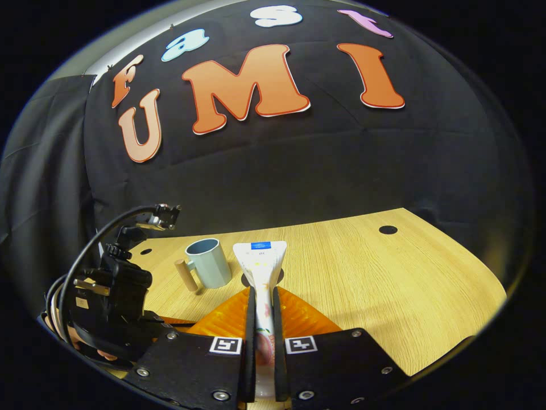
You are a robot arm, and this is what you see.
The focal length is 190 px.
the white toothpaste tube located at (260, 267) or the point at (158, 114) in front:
The white toothpaste tube located at (260, 267).
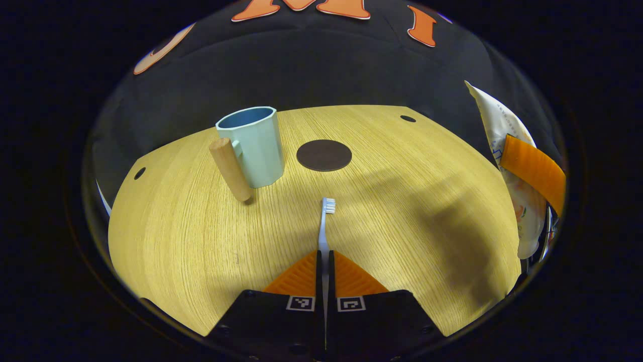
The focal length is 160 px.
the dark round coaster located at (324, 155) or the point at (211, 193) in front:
The point at (211, 193).
